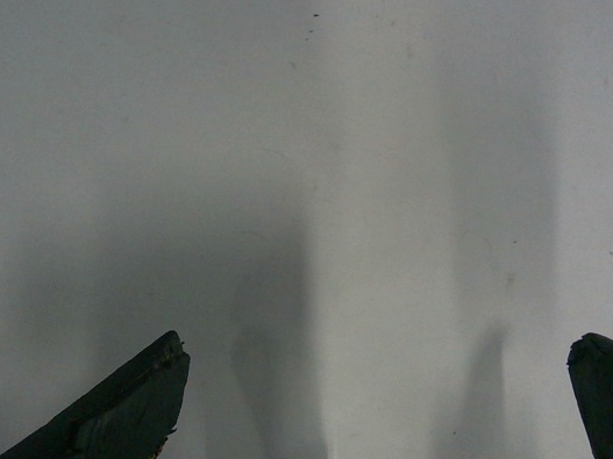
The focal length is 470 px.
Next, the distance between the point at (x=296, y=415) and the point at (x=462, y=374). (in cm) 4.5 cm
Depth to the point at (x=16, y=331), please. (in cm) 10.9 cm
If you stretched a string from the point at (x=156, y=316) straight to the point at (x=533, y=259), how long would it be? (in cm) 9.9 cm
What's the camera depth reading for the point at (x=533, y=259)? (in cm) 12.3 cm
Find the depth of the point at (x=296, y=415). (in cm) 11.3 cm
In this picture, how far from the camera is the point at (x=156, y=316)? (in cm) 11.0 cm
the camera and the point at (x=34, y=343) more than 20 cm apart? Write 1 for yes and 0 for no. 0
